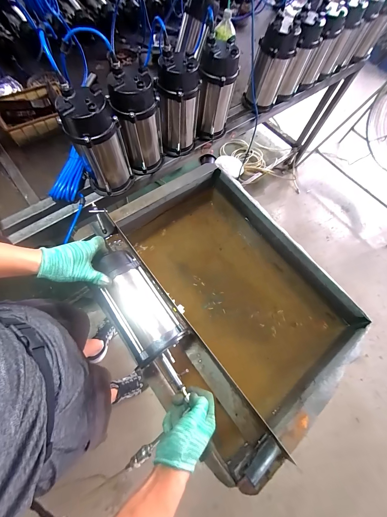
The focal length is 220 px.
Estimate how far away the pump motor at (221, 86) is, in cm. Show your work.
Edge pixels: (213, 33), (208, 140)
Physical size ~ 36.6 cm
Apparent size = sqrt((213 - 208)**2 + (140 - 33)**2) = 107 px
Depth = focal length * physical size / apparent size = 220 * 36.6 / 107 = 75.3 cm
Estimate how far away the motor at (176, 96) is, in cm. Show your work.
Edge pixels: (178, 52), (178, 156)
Physical size ~ 33.2 cm
Apparent size = 156 - 52 = 104 px
Depth = focal length * physical size / apparent size = 220 * 33.2 / 104 = 70.2 cm
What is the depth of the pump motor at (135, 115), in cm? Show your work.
Edge pixels: (113, 54), (149, 174)
Physical size ~ 37.3 cm
Apparent size = sqrt((149 - 113)**2 + (174 - 54)**2) = 125 px
Depth = focal length * physical size / apparent size = 220 * 37.3 / 125 = 65.6 cm
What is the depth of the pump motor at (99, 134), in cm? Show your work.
Edge pixels: (70, 87), (123, 192)
Physical size ~ 32.6 cm
Apparent size = sqrt((123 - 70)**2 + (192 - 87)**2) = 118 px
Depth = focal length * physical size / apparent size = 220 * 32.6 / 118 = 60.8 cm
